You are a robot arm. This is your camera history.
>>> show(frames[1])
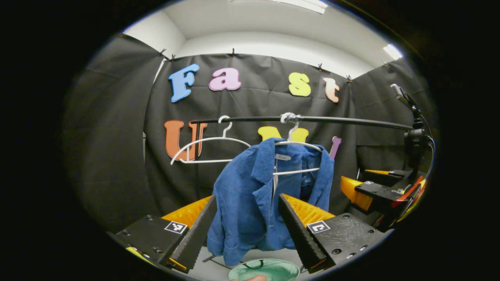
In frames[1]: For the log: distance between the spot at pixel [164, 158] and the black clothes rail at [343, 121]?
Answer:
956 mm
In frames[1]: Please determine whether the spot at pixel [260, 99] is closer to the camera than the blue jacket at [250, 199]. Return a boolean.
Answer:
false
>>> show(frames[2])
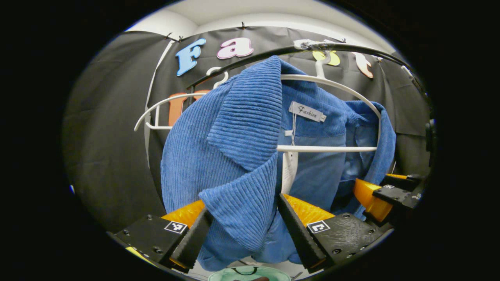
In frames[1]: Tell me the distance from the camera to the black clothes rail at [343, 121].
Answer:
250 mm
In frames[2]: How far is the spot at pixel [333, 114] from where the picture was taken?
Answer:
134 mm
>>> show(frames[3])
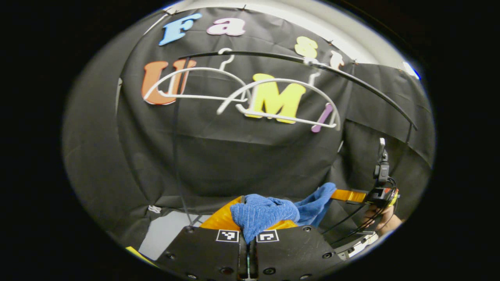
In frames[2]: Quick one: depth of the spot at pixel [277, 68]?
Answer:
91 mm
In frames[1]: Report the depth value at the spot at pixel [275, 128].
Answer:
751 mm
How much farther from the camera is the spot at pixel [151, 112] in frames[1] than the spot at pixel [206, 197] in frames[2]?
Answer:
578 mm
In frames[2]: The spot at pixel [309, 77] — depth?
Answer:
110 mm
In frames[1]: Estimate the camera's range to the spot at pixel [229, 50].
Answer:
792 mm
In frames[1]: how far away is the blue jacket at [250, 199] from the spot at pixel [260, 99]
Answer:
687 mm
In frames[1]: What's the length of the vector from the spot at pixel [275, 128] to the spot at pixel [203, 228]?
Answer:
721 mm
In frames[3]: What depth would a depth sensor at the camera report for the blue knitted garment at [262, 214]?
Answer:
86 mm
